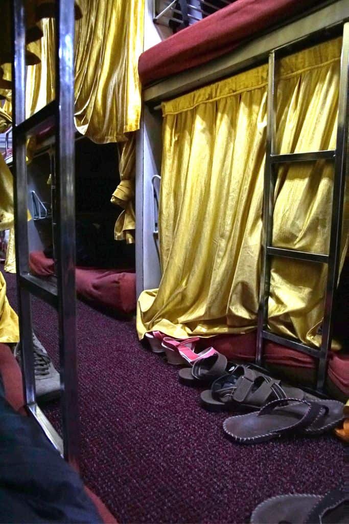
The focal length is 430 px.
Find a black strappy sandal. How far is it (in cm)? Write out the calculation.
Pixel: (247, 391)
Edge pixels: (201, 393), (317, 397)
Size in pixels = √((317 - 201)² + (397 - 393)²) = 116 px
Physical size ≈ 29.2 cm
Depth = focal length × physical size / size in pixels = 430 × 29.2 / 116 = 108.2 cm
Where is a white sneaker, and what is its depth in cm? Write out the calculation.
Pixel: (43, 372)
Edge pixels: (33, 332), (53, 398)
Size in pixels = √((53 - 33)² + (398 - 332)²) = 69 px
Physical size ≈ 18.6 cm
Depth = focal length × physical size / size in pixels = 430 × 18.6 / 69 = 115.9 cm
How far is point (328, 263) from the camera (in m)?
1.05
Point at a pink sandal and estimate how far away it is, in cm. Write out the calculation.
Pixel: (184, 350)
Edge pixels: (162, 347), (216, 352)
Size in pixels = √((216 - 162)² + (352 - 347)²) = 54 px
Physical size ≈ 16.3 cm
Depth = focal length × physical size / size in pixels = 430 × 16.3 / 54 = 129.8 cm
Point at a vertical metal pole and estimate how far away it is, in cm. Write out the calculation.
Pixel: (266, 208)
Edge pixels: (261, 363), (274, 53)
Size in pixels = √((274 - 261)² + (363 - 53)²) = 310 px
Physical size ≈ 83.1 cm
Depth = focal length × physical size / size in pixels = 430 × 83.1 / 310 = 115.3 cm
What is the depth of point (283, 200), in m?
1.14
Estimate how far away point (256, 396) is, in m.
1.07
